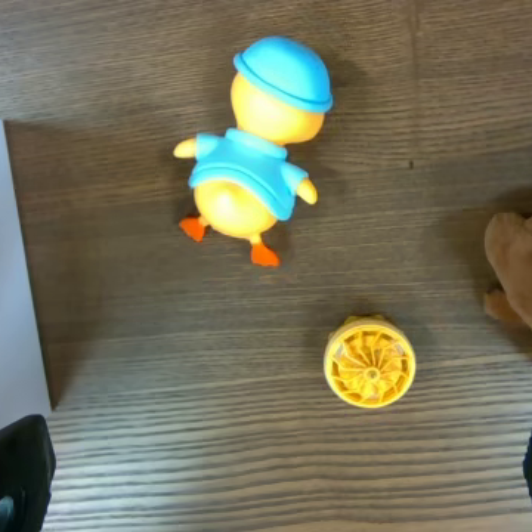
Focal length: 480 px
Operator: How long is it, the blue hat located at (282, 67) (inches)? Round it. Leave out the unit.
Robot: 2
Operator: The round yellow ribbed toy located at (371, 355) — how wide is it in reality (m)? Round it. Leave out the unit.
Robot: 0.05
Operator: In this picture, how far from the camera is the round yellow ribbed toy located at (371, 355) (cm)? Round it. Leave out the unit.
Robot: 27
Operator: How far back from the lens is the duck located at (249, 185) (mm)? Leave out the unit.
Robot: 237
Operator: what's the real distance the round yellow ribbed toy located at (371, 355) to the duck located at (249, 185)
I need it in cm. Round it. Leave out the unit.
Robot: 12
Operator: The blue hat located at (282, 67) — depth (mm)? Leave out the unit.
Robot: 230
